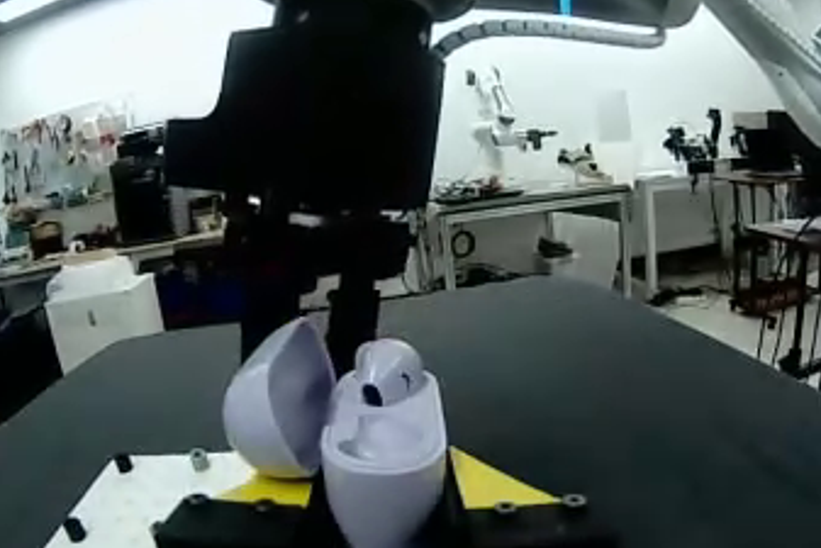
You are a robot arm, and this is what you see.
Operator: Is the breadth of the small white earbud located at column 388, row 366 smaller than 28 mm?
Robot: yep
